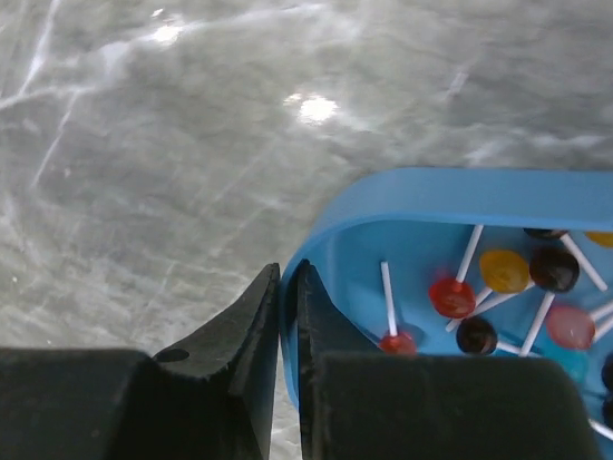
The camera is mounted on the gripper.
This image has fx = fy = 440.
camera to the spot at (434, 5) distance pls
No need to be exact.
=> 5 inches
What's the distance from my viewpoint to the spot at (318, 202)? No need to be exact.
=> 6 inches
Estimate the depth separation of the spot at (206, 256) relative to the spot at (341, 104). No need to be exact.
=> 2 inches
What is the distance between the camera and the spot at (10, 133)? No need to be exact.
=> 7 inches
